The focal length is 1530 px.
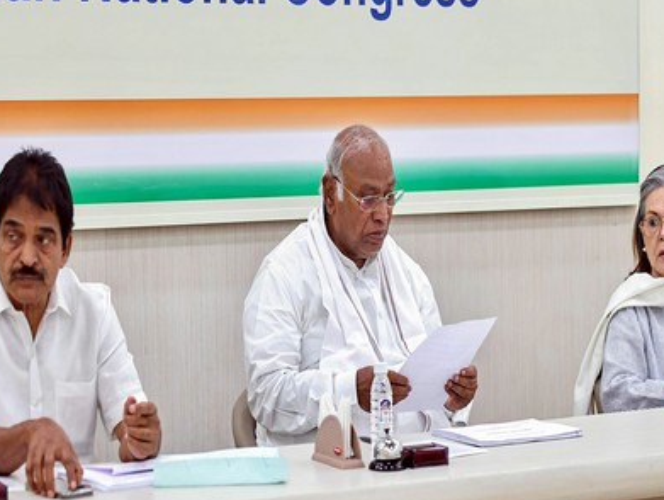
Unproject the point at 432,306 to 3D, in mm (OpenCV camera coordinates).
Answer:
(312, 177, 4756)

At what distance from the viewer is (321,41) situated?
498 centimetres

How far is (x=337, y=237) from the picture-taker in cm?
456

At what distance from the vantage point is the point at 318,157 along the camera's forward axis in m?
5.01

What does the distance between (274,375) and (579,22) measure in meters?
1.92

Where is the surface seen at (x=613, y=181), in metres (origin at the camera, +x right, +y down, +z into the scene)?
(1.03, -0.25, 5.56)

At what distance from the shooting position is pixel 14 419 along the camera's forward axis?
388 centimetres

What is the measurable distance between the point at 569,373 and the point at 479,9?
4.45 ft

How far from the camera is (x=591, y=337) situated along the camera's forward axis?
5198 mm

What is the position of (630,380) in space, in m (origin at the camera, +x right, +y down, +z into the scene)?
(0.89, 0.38, 4.54)

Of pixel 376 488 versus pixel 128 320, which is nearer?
pixel 376 488

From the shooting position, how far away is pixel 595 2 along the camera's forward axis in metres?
5.46

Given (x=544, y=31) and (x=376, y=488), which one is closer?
(x=376, y=488)

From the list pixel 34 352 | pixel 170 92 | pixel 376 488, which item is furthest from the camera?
pixel 170 92

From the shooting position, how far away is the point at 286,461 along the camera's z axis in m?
3.49

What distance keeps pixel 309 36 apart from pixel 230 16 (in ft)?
0.94

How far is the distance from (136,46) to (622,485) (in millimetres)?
2114

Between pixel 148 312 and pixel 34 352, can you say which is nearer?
pixel 34 352

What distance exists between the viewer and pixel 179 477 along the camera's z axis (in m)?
3.25

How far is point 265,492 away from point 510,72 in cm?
254

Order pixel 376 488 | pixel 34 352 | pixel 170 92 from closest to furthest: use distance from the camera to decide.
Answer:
pixel 376 488, pixel 34 352, pixel 170 92

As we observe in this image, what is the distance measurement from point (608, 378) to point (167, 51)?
66.1 inches

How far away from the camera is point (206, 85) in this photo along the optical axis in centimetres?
480
